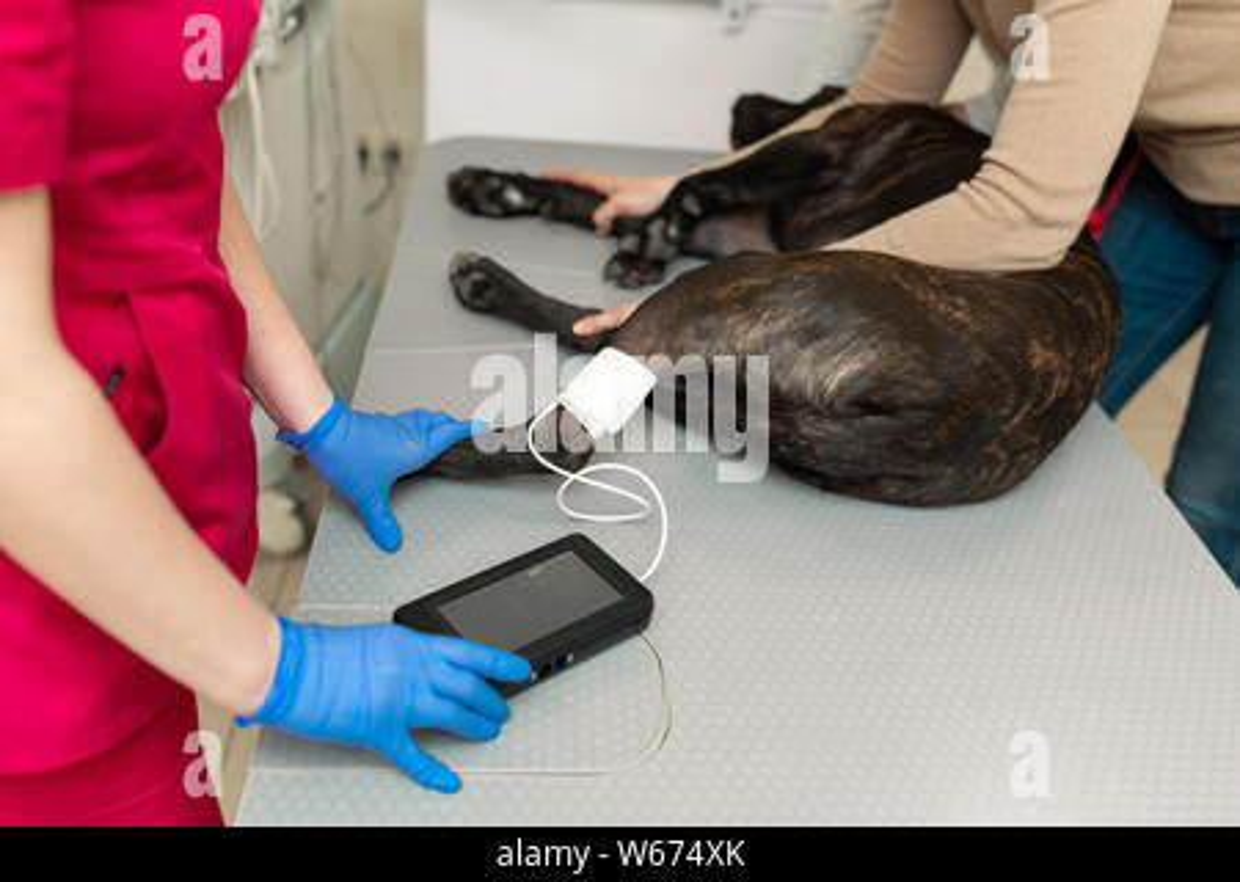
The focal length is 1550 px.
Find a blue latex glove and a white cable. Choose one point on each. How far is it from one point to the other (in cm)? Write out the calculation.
Blue latex glove: pixel (387, 690), depth ~ 94.8 cm
White cable: pixel (604, 489), depth ~ 122.3 cm
Difference in the image plane ~ 17.4 cm
Depth difference = 122.3 - 94.8 = 27.5 cm
Straight-line distance = sqrt(difference in the image plane**2 + depth difference**2) = sqrt(17.4**2 + 27.5**2) = 32.5 cm
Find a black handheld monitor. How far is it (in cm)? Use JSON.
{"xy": [541, 607], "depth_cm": 106.4}
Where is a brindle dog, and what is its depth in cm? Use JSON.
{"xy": [836, 312], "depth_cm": 120.3}
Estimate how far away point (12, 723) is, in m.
0.946
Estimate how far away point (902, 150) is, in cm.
157.5
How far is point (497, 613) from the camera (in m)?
1.054
